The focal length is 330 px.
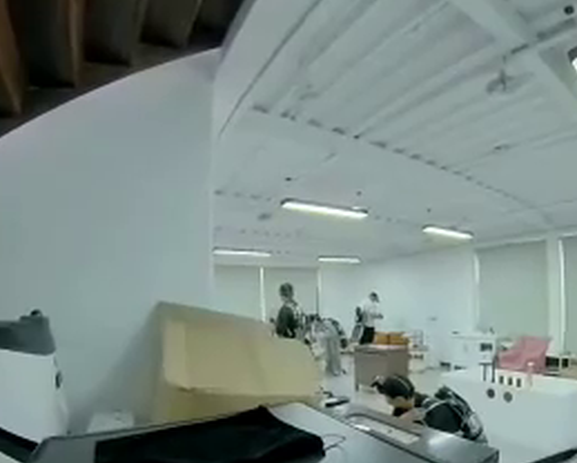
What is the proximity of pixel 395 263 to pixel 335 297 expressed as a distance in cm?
123.9

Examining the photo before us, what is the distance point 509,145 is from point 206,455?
3.433 m

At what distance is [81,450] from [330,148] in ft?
9.227

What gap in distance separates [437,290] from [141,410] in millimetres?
5095

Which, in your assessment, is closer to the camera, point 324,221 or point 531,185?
point 531,185

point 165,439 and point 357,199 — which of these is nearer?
point 165,439

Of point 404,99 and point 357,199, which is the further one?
point 357,199

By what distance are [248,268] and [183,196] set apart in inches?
173.77

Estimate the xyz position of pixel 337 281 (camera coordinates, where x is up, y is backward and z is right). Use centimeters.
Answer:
(-88.7, -598.3, 88.6)

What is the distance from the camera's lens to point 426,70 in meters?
2.084

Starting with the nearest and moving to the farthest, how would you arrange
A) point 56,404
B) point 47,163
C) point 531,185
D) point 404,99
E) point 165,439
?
point 165,439, point 56,404, point 47,163, point 404,99, point 531,185

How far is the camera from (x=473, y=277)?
501.6 centimetres

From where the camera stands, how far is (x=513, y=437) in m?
2.397

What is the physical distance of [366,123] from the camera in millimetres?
2788

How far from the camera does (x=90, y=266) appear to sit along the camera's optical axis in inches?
53.79

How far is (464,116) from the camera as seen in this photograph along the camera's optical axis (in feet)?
8.296

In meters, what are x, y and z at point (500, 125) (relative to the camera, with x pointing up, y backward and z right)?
(0.957, -2.547, 1.705)

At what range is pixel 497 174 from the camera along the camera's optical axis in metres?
3.420

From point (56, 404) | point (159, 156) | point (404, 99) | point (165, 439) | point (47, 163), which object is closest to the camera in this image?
point (165, 439)

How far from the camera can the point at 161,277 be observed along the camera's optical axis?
153.0 cm

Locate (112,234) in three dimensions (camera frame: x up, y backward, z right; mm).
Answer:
(12, -1445, -785)

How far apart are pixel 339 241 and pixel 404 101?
11.227 ft

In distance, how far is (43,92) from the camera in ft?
4.280
